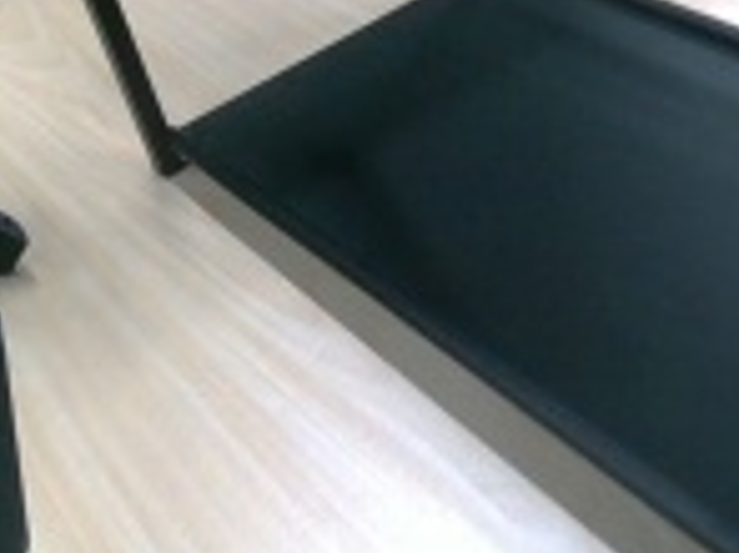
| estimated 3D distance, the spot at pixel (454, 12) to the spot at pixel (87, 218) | 7 inches |
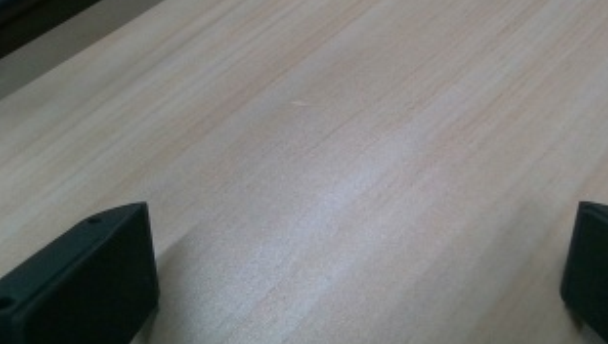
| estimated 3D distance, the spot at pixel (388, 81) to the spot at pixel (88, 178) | 4 inches |
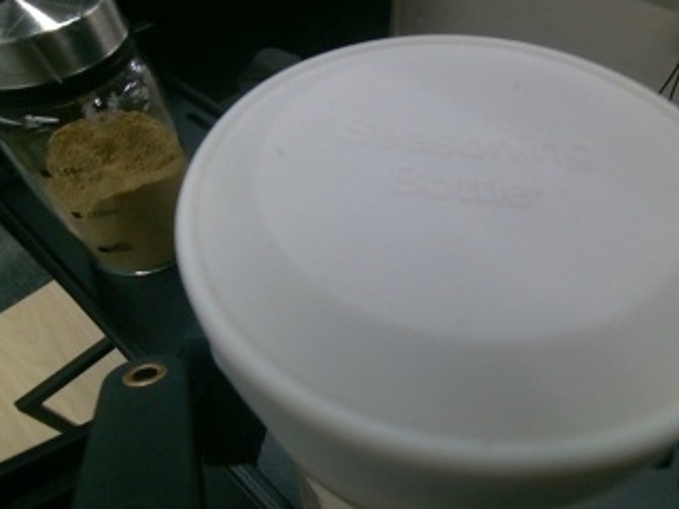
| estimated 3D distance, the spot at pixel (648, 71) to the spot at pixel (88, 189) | 73 inches |
